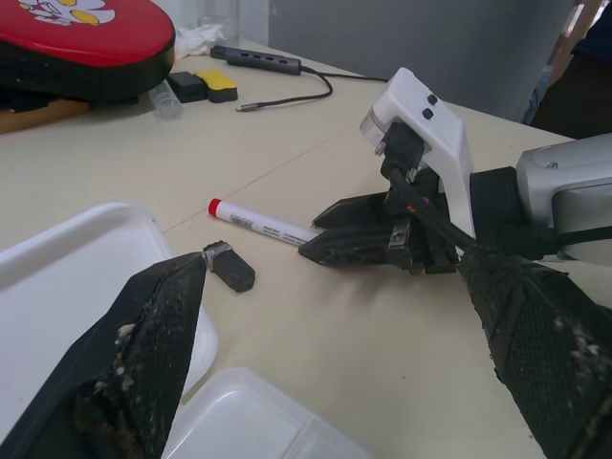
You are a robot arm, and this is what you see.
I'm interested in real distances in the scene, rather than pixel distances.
distance from pixel column 101, row 226 to pixel column 529, row 277	138 mm.
pixel column 254, row 117 z-depth	471 mm.
pixel column 179, row 283 depth value	81 mm.
